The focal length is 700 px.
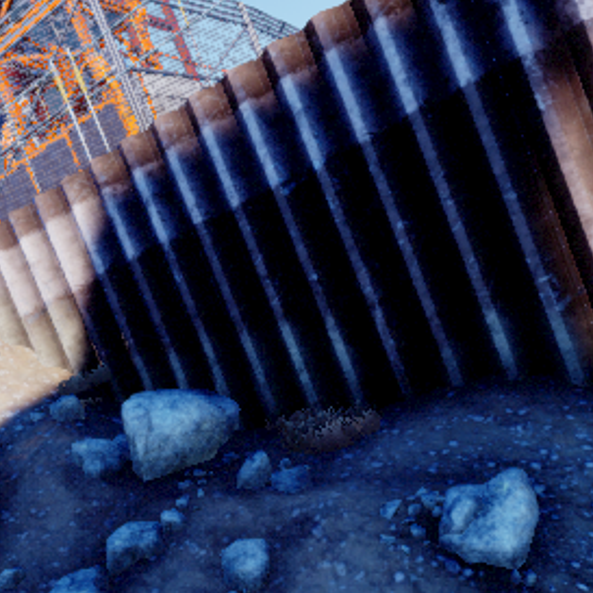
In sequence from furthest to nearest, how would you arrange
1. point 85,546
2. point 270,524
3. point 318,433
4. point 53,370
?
point 53,370, point 318,433, point 85,546, point 270,524

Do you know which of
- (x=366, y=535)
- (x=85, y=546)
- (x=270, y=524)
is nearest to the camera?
(x=366, y=535)

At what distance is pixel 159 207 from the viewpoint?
7915mm

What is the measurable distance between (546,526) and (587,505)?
20.9 inches

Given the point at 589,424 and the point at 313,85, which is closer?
the point at 589,424

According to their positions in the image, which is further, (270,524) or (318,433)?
(318,433)

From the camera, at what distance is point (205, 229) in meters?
7.70

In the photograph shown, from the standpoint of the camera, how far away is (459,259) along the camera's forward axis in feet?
22.2

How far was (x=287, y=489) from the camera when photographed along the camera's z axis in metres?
5.65

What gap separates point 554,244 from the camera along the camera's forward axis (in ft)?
21.5

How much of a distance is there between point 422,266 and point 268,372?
204 cm

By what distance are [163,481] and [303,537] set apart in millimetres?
1664

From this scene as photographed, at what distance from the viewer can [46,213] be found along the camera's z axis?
8506mm

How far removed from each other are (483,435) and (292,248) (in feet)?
9.00

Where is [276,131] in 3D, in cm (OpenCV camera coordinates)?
(-25, -164, 736)

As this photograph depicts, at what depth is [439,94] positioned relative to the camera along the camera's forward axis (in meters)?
6.75

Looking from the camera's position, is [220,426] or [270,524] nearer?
[270,524]

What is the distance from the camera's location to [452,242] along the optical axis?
22.2ft

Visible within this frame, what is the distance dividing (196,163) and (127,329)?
214 cm

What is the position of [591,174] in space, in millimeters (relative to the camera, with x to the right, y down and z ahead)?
(2433, -968, 6322)

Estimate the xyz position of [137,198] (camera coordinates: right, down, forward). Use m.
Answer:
(-1.89, -1.10, 8.14)

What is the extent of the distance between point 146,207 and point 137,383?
2.20m

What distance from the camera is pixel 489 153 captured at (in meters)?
6.52
